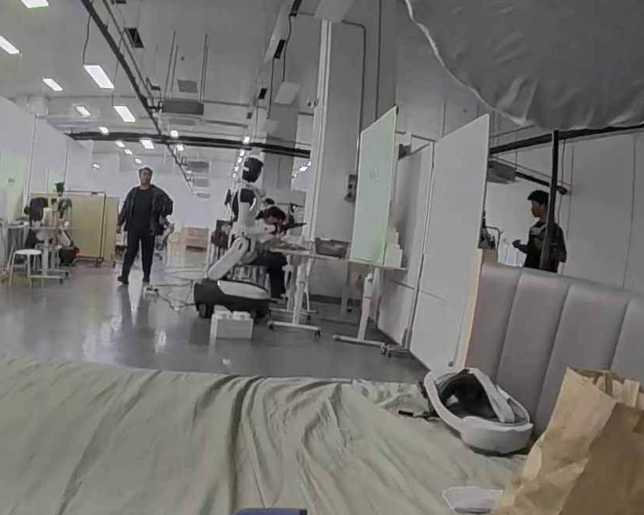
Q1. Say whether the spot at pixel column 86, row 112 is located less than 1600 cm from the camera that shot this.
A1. Yes

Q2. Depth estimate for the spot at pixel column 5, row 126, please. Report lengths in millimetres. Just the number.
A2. 5821

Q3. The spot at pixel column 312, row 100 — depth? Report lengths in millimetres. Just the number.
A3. 7168

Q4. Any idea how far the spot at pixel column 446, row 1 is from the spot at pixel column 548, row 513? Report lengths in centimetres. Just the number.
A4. 116.9

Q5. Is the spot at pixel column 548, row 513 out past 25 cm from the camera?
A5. Yes

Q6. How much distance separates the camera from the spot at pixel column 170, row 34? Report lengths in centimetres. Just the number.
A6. 674.2

